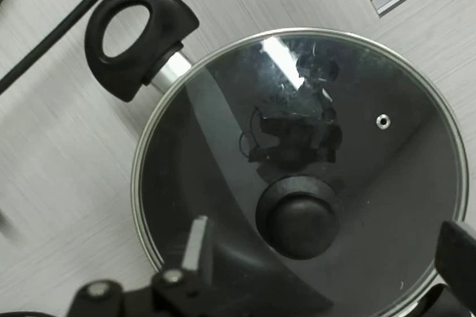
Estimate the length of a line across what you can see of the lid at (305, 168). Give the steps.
True span: about 23.3 cm
Edge pixels: (152, 116), (450, 218)
Apparent span = sqrt((450 - 152)^2 + (218 - 116)^2) = 315 px
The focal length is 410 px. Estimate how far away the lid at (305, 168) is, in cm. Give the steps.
Distance = focal length * true span / apparent span = 410 * 23.3 / 315 = 30.3 cm
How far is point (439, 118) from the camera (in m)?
0.28
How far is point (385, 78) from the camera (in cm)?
27.2
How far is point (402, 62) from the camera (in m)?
0.27
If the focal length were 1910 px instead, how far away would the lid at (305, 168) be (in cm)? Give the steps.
Distance = focal length * true span / apparent span = 1910 * 23.3 / 315 = 141.3 cm
